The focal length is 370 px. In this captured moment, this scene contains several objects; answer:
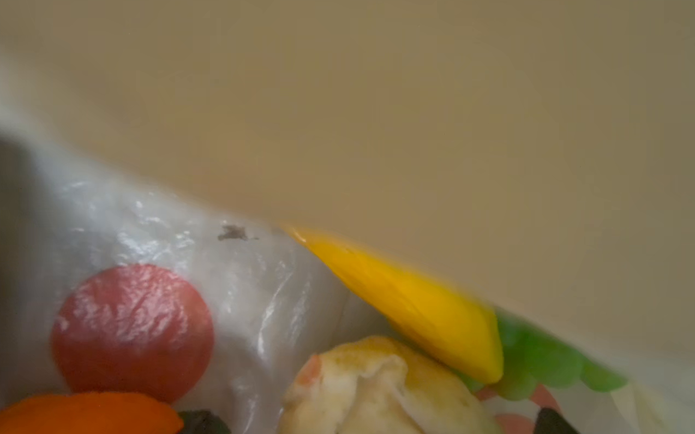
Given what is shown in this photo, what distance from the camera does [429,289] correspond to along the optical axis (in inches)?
3.57

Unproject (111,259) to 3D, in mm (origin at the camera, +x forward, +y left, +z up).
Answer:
(114, 69, -12)

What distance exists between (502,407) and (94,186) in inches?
6.20

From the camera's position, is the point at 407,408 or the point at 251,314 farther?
the point at 251,314

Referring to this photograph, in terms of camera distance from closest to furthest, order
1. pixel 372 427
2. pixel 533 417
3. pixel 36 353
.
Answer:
1. pixel 372 427
2. pixel 36 353
3. pixel 533 417

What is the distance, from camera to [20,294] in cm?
11.1

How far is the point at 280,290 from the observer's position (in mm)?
123

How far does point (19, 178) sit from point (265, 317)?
0.076 meters

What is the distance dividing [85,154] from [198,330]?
57mm

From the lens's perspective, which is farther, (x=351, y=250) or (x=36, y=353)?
(x=36, y=353)

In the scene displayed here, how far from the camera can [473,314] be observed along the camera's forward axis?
3.68 inches

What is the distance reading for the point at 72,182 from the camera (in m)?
0.111

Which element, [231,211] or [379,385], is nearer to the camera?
[379,385]

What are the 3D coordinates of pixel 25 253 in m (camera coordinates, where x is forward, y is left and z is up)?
(0.110, 0.089, -0.010)

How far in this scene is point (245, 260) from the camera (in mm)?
120

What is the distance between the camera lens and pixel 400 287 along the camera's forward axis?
0.089 m

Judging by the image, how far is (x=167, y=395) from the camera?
0.119 metres

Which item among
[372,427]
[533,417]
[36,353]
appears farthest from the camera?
[533,417]

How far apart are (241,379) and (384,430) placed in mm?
61

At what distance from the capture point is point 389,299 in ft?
0.296

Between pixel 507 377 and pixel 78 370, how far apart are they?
13.3 centimetres

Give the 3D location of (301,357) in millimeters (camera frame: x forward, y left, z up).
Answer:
(126, 15, -45)
